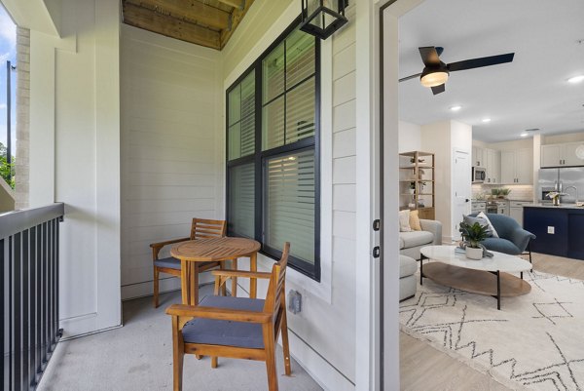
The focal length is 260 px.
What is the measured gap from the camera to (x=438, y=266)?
3590 mm

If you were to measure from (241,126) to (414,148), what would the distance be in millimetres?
4749

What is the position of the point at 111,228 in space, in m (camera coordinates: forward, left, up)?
(2.26, 1.60, -0.29)

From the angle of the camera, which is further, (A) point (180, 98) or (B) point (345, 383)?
(A) point (180, 98)

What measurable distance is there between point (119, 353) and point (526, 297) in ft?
13.3

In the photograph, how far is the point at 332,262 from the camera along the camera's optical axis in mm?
1544

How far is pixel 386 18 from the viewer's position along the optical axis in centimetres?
130

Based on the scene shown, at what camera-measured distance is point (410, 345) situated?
205 centimetres

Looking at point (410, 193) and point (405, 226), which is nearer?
point (405, 226)

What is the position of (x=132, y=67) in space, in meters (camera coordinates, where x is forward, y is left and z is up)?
(2.87, 1.78, 1.43)

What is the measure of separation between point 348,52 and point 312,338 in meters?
1.78

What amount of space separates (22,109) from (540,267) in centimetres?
667

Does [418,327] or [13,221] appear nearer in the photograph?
[13,221]

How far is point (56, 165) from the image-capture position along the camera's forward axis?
2.09 metres

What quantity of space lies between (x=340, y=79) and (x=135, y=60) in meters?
2.61

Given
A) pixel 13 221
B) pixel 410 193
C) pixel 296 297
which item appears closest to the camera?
pixel 13 221

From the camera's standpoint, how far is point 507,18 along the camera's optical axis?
238 centimetres

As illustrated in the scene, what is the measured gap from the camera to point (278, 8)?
2.09 metres

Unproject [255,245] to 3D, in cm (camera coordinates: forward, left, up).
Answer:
(215, 31, -42)

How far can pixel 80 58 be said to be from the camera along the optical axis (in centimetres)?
217

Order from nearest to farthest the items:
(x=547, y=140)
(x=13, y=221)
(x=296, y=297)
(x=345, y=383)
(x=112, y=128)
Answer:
(x=13, y=221), (x=345, y=383), (x=296, y=297), (x=112, y=128), (x=547, y=140)

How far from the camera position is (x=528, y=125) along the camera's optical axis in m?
5.85

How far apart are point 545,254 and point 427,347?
183 inches
